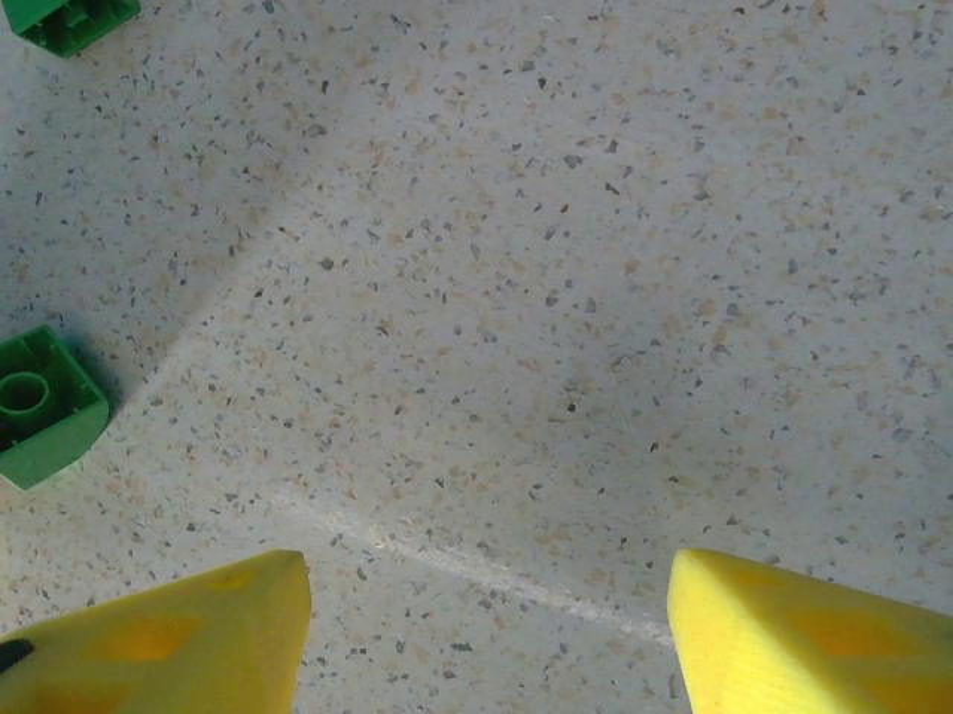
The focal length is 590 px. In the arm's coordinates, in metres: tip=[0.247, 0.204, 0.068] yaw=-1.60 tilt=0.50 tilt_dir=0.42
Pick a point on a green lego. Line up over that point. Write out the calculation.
Green lego: at (54, 412)
Spot straight below the gripper: (539, 494)
Error right in the picture ≈ -0.140 m
Error up in the picture ≈ 0.022 m
Picture right, in the arm's axes = (cos(yaw), sin(yaw)) = (cos(-1.60), sin(-1.60)) = (-0.029, -1.000)
Picture up, in the arm's axes = (-sin(yaw), cos(yaw)) = (1.000, -0.029)
Move = error right * picture right + error up * picture up = -0.140 * (-0.029, -1.000) + 0.022 * (1.000, -0.029) = (0.026, 0.139) m
Goal = tip + move = (0.247, 0.204) + (0.026, 0.139) = (0.273, 0.343) m
Distance to move = sqrt(0.026^2 + 0.139^2) = 0.141 m
Lined up already (within 0.02 m)? 0.141 >= 0.02, so no
